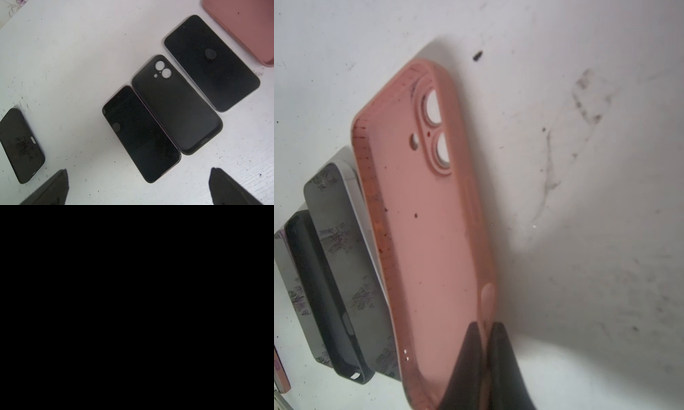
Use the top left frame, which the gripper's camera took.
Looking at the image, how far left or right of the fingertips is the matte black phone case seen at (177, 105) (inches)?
2.5 inches right
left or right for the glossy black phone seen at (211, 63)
right
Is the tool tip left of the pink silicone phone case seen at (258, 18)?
yes
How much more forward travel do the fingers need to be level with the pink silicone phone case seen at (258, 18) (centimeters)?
18.5 centimeters
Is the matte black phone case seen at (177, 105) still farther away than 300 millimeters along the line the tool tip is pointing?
no
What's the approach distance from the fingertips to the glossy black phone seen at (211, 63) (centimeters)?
16.3 centimeters
